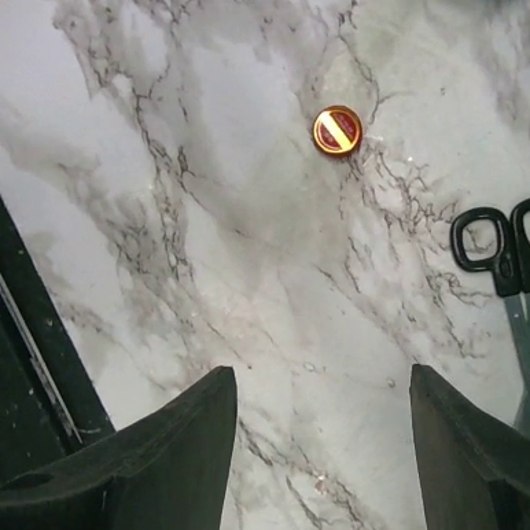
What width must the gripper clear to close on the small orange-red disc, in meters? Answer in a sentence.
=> The physical width of the small orange-red disc comes out to 0.025 metres.
